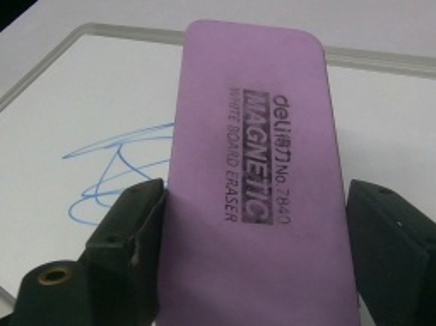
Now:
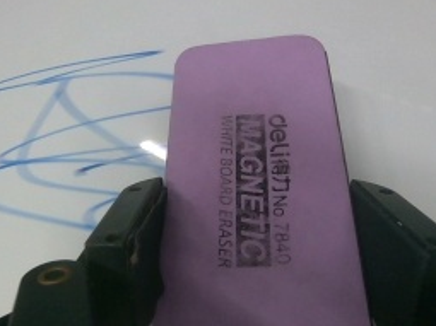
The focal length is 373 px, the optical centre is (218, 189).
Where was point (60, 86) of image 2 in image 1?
[119, 148]
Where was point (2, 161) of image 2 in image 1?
[84, 195]
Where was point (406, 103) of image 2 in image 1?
hidden
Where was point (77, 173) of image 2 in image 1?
hidden
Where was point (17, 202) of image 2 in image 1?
[94, 218]
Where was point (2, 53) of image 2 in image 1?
[84, 131]
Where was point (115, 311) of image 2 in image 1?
on the gripper
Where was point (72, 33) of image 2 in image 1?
[126, 115]
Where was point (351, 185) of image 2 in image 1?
on the gripper
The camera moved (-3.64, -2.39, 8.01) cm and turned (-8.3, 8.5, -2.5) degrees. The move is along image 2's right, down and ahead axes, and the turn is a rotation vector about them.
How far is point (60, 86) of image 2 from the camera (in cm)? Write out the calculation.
Same point in image 1: (119, 148)
Lens distortion: small
With the camera's turn undone = (119, 148) rotated by (8.3, -8.5, 2.5) degrees = (56, 82)
Disparity in x = 56 - 60 = -4 px, too small to triangulate
Depth by eye ≈ 16.8 cm
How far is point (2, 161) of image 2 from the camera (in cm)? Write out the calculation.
Same point in image 1: (84, 195)
Lens distortion: small
With the camera's turn undone = (84, 195) rotated by (8.3, -8.5, 2.5) degrees = (17, 132)
Disparity in y = 132 - 161 = -29 px
Pixels from centre = 132 - 189 = -57 px
Depth = (focal length × move down - pixels from centre × move ahead) / disparity = (373 × (-2.39) - (-57) × 8.01) / (-29) = (-891.47 - (-456.57)) / (-29) = -434.9 / (-29) = 15.0 cm
